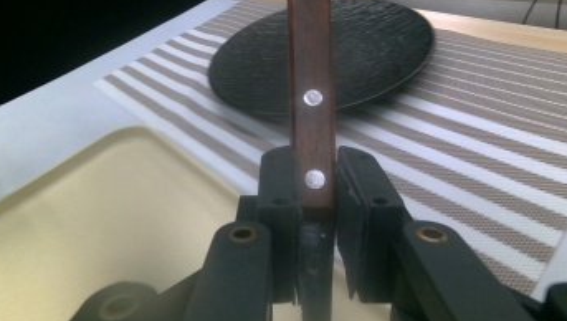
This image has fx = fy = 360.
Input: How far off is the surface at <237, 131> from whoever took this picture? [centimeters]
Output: 29.7
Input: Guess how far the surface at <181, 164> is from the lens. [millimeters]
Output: 276
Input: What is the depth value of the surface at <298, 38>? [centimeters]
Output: 9.9
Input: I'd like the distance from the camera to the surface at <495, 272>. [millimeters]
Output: 175
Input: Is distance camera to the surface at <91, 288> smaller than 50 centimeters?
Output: Yes.
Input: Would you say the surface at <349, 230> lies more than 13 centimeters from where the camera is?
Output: No.
